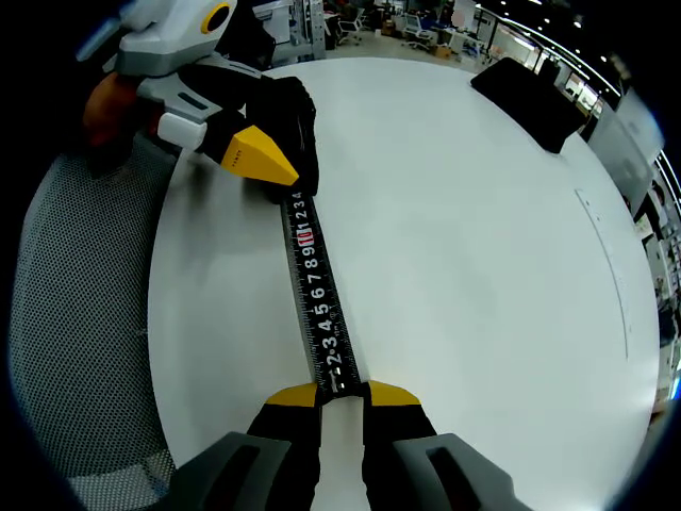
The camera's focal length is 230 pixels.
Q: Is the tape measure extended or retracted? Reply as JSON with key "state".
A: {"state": "extended"}
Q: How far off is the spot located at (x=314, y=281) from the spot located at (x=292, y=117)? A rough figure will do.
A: 120 millimetres
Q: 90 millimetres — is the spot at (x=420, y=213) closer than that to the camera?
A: no
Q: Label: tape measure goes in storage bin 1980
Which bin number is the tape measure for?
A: The tape measure goes in bin 1980.
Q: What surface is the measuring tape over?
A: A white tabletop
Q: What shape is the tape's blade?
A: It is a long, straight, narrow strip.
